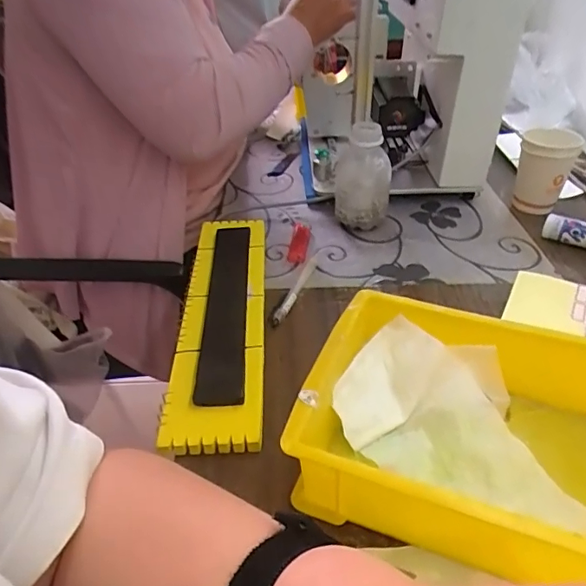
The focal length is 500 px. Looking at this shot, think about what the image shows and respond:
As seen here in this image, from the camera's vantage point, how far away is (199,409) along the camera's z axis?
0.412 metres

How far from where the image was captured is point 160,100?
2.295 ft

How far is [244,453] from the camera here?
1.282 feet

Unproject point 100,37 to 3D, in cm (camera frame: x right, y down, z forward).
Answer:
(-23.7, -31.5, 61.5)

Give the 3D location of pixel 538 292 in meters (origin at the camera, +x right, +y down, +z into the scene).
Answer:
(0.266, 0.000, 0.540)

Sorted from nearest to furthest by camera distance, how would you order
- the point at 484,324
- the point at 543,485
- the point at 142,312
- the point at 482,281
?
the point at 543,485, the point at 484,324, the point at 482,281, the point at 142,312

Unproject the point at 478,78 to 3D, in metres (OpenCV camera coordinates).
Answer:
(0.229, -0.266, 0.618)

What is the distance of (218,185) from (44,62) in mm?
274

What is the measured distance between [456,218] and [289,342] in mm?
329

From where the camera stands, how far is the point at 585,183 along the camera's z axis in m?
0.729

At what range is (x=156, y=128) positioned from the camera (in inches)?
31.06

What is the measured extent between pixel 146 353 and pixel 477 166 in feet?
1.836

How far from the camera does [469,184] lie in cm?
70.2

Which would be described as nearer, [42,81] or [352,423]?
[352,423]

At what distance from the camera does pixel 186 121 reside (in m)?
0.741

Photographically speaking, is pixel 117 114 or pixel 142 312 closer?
pixel 117 114

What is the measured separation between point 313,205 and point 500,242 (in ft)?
0.843

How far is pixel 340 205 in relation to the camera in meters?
0.670

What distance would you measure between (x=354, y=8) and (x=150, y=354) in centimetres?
58.7

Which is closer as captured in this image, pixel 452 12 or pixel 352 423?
pixel 352 423

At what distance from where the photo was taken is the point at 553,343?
0.384 meters

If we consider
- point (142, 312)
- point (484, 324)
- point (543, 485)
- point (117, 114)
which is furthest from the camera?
point (142, 312)

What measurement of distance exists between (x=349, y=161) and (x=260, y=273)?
8.17 inches
